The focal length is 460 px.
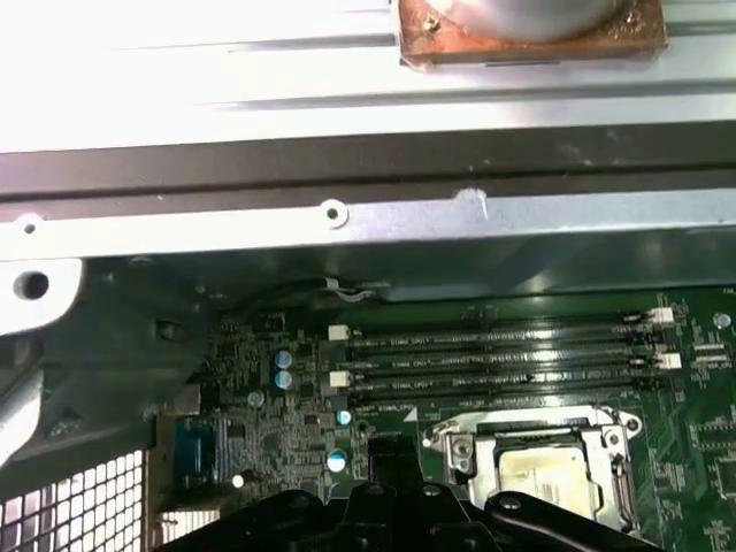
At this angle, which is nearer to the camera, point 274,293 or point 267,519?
point 267,519

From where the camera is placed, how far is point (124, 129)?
0.255 m

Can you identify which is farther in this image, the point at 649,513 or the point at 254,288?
the point at 649,513

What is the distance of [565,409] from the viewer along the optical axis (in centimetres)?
21.2

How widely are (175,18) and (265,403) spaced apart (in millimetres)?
230

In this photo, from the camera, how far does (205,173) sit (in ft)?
0.248

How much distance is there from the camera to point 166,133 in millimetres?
255

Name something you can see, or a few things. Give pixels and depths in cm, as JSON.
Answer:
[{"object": "cpu", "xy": [551, 474], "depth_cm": 20.1}]

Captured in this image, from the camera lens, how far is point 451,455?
0.678 feet

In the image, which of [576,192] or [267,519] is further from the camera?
[267,519]

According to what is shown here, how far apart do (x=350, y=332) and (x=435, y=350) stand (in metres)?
0.042

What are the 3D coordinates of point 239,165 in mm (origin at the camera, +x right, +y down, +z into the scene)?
(-21, -19, 76)

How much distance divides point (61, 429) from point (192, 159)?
74 millimetres

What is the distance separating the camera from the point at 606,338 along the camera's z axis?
21.7 cm

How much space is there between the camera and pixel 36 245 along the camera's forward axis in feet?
0.246

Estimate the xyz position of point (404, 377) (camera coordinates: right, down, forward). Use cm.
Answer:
(1.8, 4.6, 21.5)

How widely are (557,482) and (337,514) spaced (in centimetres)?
13.6

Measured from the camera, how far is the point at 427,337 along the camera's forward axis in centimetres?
21.9
